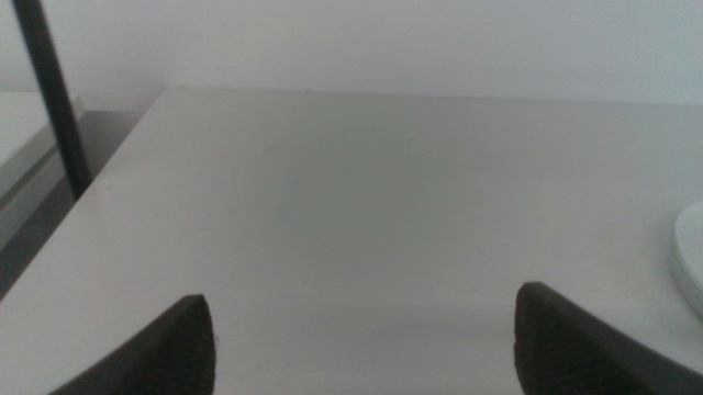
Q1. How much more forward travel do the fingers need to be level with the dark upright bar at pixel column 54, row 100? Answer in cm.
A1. I'd say 29.6 centimetres.

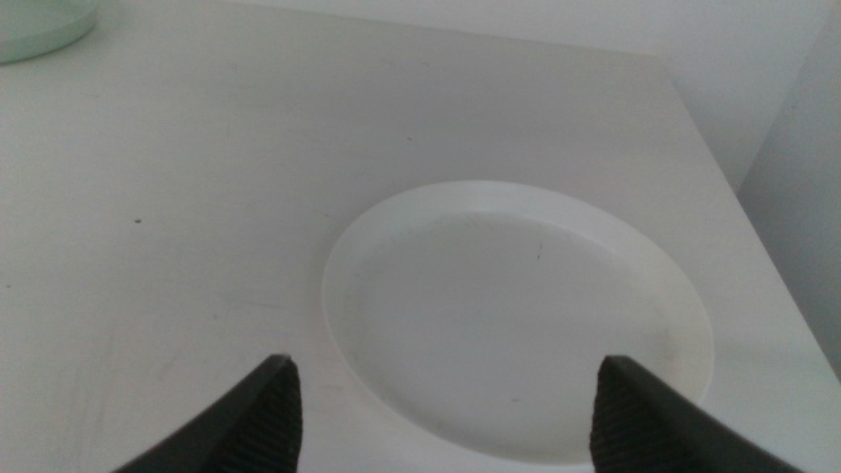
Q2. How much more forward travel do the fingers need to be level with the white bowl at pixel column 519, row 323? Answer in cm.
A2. I'd say 16.5 centimetres.

